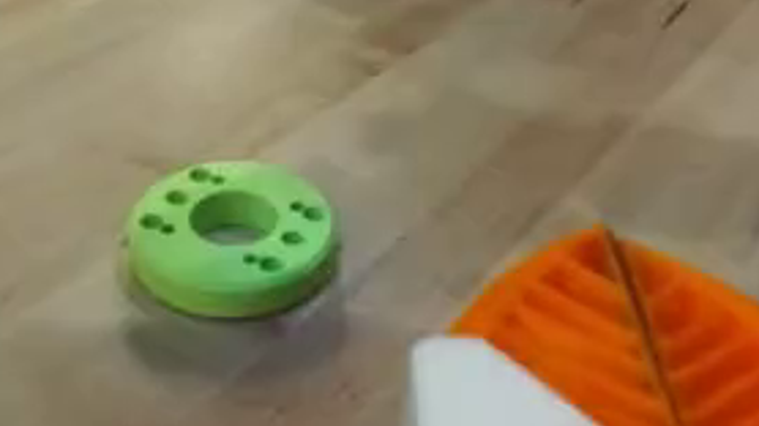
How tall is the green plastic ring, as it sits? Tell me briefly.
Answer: The green plastic ring stands 2.1 centimetres high.
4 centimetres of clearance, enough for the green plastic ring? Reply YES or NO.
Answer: NO
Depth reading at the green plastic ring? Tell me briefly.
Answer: Along the camera's viewing axis, the green plastic ring is 44.2 centimetres out.
